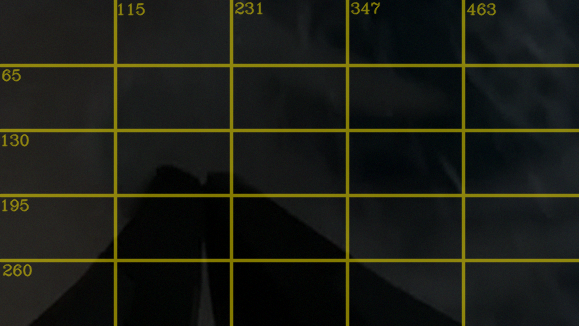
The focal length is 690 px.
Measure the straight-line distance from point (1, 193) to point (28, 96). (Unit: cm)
2.0
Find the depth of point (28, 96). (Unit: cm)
12.2
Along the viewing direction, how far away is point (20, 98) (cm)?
12.2
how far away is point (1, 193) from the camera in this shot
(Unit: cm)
12.5
